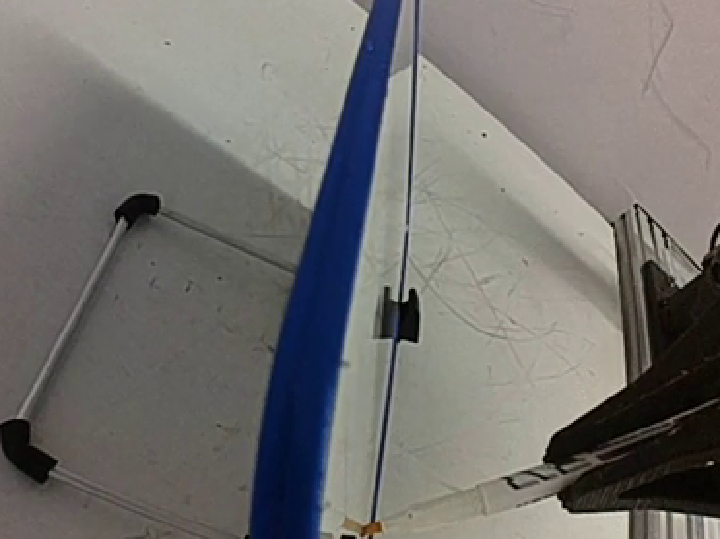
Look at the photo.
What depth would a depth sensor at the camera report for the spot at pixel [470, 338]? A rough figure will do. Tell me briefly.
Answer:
About 17 inches.
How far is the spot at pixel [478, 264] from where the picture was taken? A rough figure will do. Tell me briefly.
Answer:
Close to 19 inches.
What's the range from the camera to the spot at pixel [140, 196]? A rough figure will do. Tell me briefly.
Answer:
Looks like 13 inches.
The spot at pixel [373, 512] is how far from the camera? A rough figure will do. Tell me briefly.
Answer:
Maybe 12 inches.
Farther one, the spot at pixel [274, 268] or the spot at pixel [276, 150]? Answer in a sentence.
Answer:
It's the spot at pixel [276, 150].
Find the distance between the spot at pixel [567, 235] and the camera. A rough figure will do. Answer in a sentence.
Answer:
The camera is 25 inches from the spot at pixel [567, 235].
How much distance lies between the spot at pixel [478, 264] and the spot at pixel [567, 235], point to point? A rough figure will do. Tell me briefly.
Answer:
About 7 inches.
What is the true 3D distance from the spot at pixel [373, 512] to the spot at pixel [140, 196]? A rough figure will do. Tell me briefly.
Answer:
8 inches or so.
